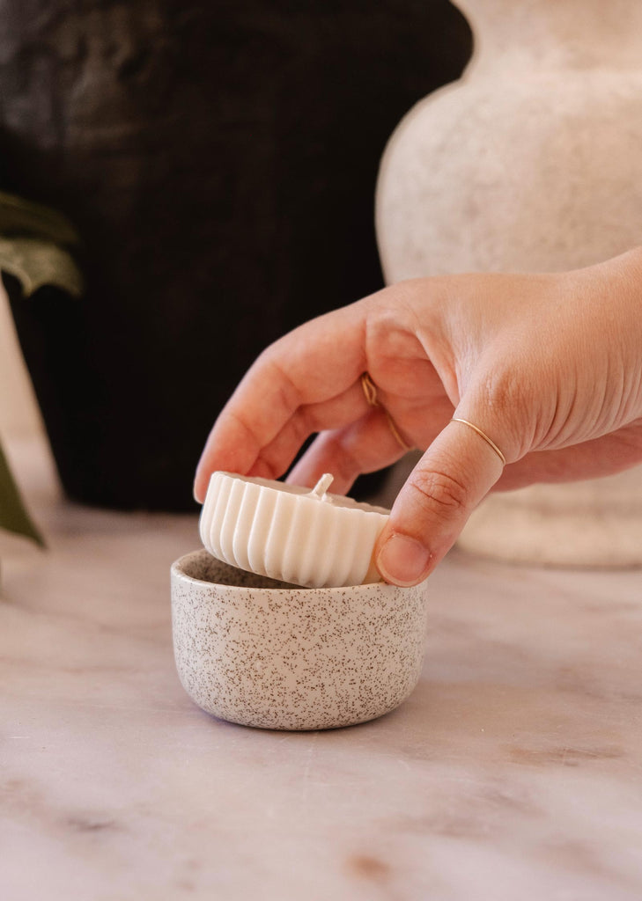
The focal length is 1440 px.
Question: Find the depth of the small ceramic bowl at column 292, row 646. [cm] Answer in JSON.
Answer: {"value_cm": 42.7}

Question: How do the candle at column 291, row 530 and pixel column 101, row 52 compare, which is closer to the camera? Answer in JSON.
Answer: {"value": "candle at column 291, row 530"}

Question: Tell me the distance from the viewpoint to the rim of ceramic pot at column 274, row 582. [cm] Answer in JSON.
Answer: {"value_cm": 49.5}

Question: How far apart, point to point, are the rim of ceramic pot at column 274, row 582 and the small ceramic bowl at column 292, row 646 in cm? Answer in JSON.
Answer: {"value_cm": 6.9}

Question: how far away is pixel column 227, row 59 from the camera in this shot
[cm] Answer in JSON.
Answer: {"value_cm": 67.2}

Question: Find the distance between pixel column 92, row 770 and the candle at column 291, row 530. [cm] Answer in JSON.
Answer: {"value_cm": 9.1}

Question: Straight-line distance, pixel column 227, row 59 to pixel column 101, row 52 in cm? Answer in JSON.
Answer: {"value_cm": 5.9}

